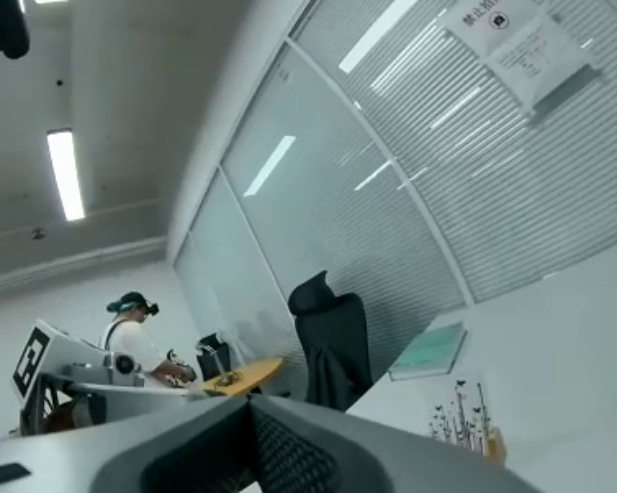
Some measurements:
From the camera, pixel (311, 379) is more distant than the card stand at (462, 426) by 0.72 m.
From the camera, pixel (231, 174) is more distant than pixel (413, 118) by 0.98 m.
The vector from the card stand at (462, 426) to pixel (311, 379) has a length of 0.83 m.
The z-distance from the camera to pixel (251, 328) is 2.19 m.
